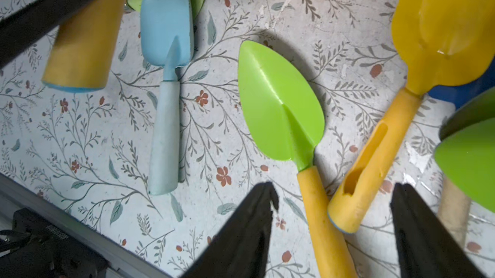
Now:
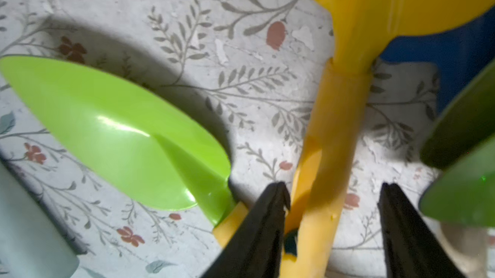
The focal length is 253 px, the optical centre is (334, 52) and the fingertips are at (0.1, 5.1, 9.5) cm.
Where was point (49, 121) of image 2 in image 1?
[242, 77]
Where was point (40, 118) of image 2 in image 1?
[239, 74]
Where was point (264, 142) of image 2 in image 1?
[346, 129]
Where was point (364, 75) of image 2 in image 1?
[418, 98]
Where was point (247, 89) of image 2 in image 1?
[349, 94]
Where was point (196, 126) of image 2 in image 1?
[317, 104]
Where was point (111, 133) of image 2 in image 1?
[264, 95]
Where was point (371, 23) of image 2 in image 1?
[427, 75]
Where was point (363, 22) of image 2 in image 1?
[424, 73]
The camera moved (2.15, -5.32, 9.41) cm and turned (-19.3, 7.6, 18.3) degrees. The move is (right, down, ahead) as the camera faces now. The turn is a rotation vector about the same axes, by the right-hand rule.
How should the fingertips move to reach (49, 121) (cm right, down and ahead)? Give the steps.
Same point in image 1: (242, 77)
Lens distortion: small
Corrected for the turn = (242, 77) rotated by (19.3, -7.6, -18.3) degrees = (201, 26)
Disparity in x = 201 - 49 = 152 px
Pixels from centre = 201 - 334 = -133 px
Depth = (focal length * move right - pixels from centre * move ahead) / disparity = (253 * 2.15 - (-133) * 9.41) / 152 = (543.95 - (-1251.53)) / 152 = 1795.48 / 152 = 11.8 cm
Right of the camera ~ -13.3 cm
Down from the camera ~ 3.0 cm
Offset = (right, down, depth) - fingertips = (-13.3, 3.0, 11.8) - (0.1, 5.1, 9.5) = (-13.4, -2.1, 2.3) cm
Between the fingers? no
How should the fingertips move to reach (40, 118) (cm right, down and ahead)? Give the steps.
Same point in image 1: (239, 74)
Lens distortion: small
Corrected for the turn = (239, 74) rotated by (19.3, -7.6, -18.3) degrees = (197, 25)
Disparity in x = 197 - 40 = 157 px
Pixels from centre = 197 - 334 = -137 px
Depth = (focal length * move right - pixels from centre * move ahead) / disparity = (253 * 2.15 - (-137) * 9.41) / 157 = (543.95 - (-1289.17)) / 157 = 1833.12 / 157 = 11.7 cm
Right of the camera ~ -13.6 cm
Down from the camera ~ 2.9 cm
Offset = (right, down, depth) - fingertips = (-13.6, 2.9, 11.7) - (0.1, 5.1, 9.5) = (-13.7, -2.2, 2.2) cm
Between the fingers? no
